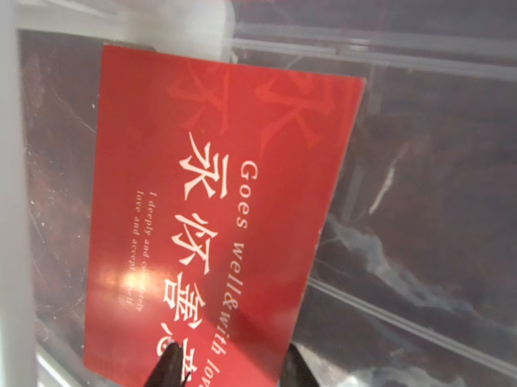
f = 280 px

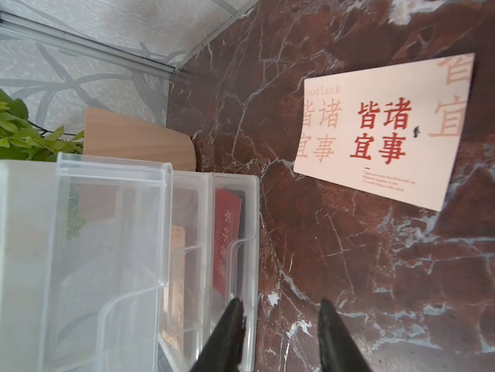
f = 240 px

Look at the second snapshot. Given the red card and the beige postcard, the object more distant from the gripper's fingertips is the red card.
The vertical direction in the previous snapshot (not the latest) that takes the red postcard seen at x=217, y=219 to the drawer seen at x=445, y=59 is up.
